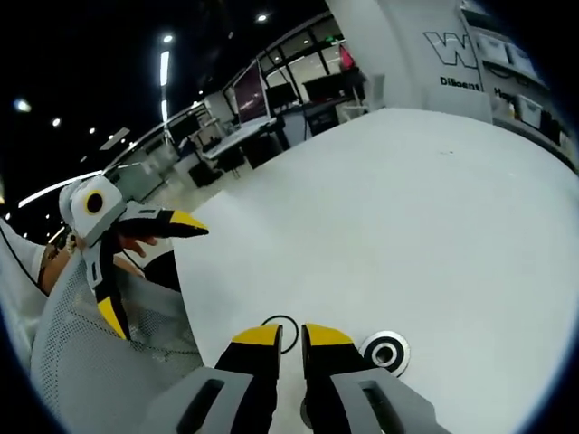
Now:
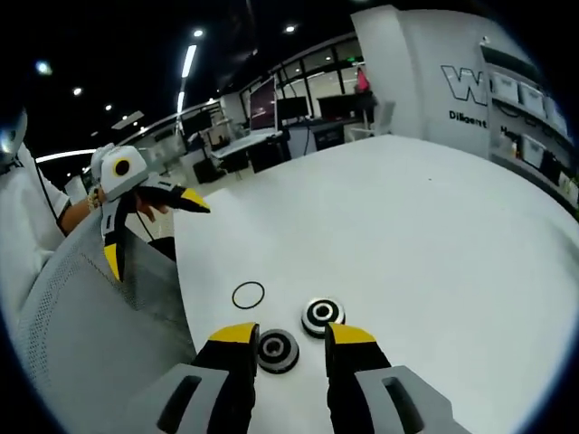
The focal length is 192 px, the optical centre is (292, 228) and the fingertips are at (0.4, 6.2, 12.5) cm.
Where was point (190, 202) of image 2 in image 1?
[182, 225]
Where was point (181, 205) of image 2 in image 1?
[171, 232]
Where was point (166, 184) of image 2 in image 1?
[148, 212]
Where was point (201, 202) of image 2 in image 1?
[195, 222]
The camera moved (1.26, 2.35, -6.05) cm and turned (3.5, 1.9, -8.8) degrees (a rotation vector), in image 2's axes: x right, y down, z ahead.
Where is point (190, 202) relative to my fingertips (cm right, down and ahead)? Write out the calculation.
Match in image 1: (182, 225)
Lens distortion: large, but it mostly cancels out here
With the camera's turn undone = (182, 225) rotated by (-3.5, -1.9, 8.8) degrees = (175, 219)
Shift in y = 219 - 202 = 17 px
Pixels from centre = 219 - 228 = -9 px
Depth = (focal length · move down - pixels from centre · move ahead) / shift = (192 · 2.35 - (-9) · (-6.05)) / 17 = (451.2 - 54.45) / 17 = 396.75 / 17 = 23.3 cm
Right of the camera ≈ -13.8 cm
Down from the camera ≈ -3.6 cm
From the fingertips = (right, down, depth) - fingertips = (-13.8, -3.6, 23.3) - (0.4, 6.2, 12.5) = (-14.2, -9.8, 10.8) cm
Between the fingers? no
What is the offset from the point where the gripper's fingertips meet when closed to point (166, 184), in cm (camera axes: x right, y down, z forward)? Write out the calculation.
Match in image 1: (148, 212)
Lens distortion: too large to triangulate
Estimated depth ≈ 22.5 cm
Right of the camera ≈ -17.9 cm
Down from the camera ≈ -6.2 cm
From the fingertips = (right, down, depth) - fingertips = (-17.9, -6.2, 22.5) - (0.4, 6.2, 12.5) = (-18.3, -12.4, 10.0) cm
Between the fingers? no
